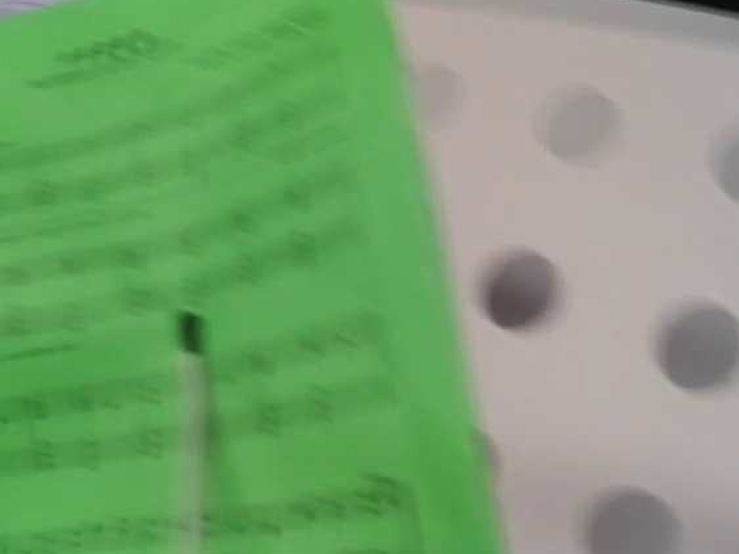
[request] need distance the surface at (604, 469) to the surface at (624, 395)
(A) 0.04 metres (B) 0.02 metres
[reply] B
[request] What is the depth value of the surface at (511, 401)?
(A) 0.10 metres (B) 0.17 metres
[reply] B
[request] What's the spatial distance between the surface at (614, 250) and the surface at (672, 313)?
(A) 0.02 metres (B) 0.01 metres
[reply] A
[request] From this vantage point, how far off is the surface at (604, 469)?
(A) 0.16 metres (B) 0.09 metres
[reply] A
